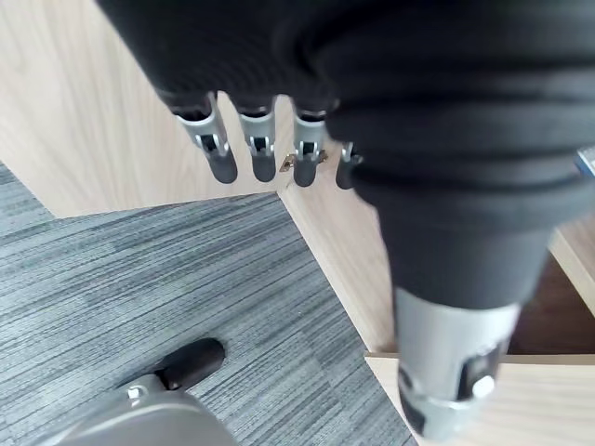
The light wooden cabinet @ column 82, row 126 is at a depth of 288 millimetres.
